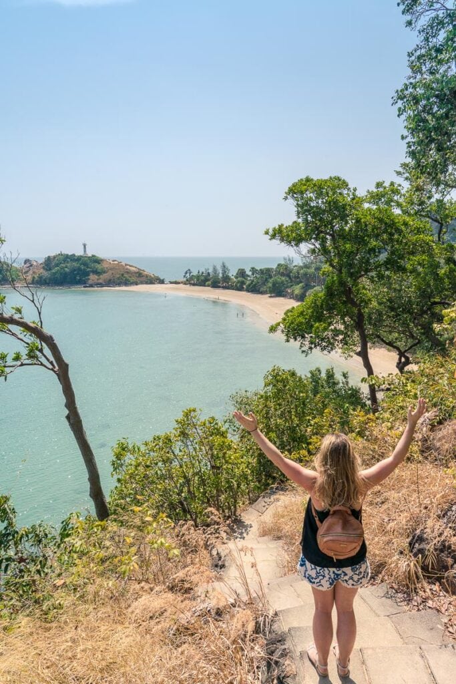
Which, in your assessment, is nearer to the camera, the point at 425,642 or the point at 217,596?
the point at 425,642

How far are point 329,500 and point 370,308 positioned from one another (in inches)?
518

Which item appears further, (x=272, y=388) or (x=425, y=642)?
(x=272, y=388)

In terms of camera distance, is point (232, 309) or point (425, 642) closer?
point (425, 642)

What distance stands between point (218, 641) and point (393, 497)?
2.35 meters

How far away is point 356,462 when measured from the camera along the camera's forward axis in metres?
2.29

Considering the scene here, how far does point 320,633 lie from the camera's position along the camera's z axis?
8.21 feet

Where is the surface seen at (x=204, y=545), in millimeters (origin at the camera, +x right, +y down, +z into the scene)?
(-343, 2982, 5715)

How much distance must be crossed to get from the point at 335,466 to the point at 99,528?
13.5ft

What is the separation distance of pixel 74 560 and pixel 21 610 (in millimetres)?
976

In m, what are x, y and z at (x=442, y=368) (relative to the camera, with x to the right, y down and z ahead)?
(3.85, 0.47, 6.98)

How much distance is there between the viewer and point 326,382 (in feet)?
46.3

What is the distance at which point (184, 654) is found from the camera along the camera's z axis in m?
2.74

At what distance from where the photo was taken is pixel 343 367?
35.2 metres

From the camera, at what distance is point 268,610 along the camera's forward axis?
3252 mm

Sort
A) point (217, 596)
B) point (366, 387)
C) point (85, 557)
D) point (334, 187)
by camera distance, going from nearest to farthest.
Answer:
1. point (217, 596)
2. point (85, 557)
3. point (334, 187)
4. point (366, 387)

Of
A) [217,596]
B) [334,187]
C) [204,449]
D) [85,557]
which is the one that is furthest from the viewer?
[334,187]

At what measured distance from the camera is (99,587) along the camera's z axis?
3.93 metres

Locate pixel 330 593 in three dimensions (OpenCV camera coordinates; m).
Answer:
(0.65, 1.59, 2.46)

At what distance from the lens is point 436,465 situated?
16.1ft

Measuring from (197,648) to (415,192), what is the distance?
1617 cm

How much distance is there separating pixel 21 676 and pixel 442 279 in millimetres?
13754

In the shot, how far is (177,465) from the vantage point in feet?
25.7
